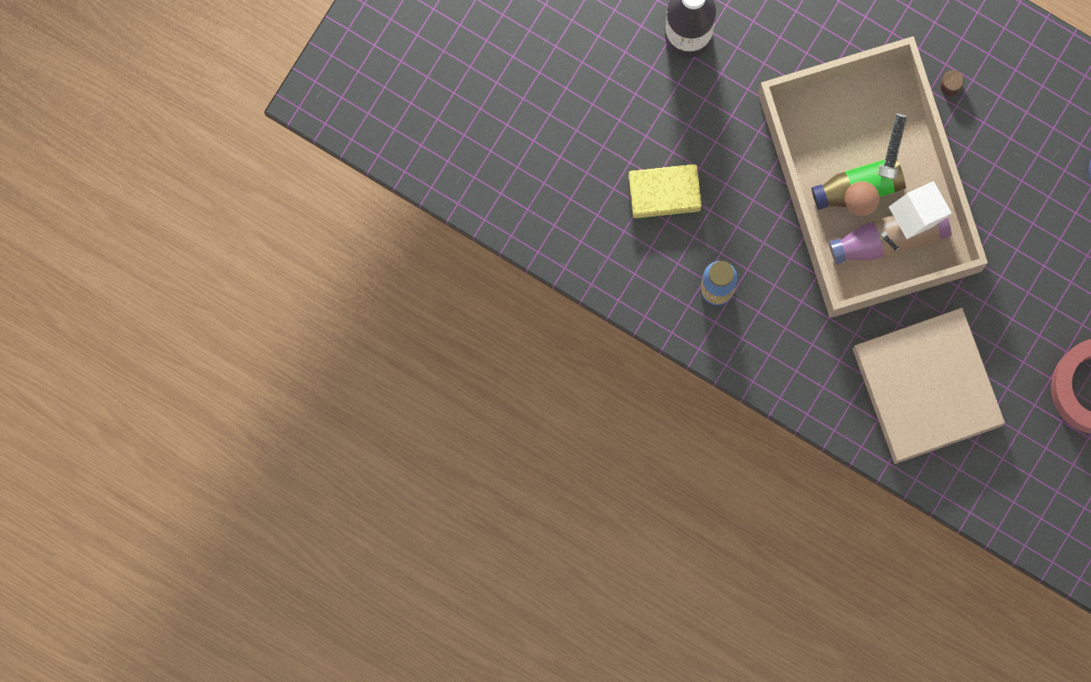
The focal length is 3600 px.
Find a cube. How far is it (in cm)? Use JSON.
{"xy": [920, 210], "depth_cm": 443.5}
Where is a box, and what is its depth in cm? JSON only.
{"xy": [928, 385], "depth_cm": 447.5}
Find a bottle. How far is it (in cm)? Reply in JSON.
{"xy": [718, 283], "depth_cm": 440.0}
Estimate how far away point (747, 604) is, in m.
5.10
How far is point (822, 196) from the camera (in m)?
4.51
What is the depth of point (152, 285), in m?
5.17
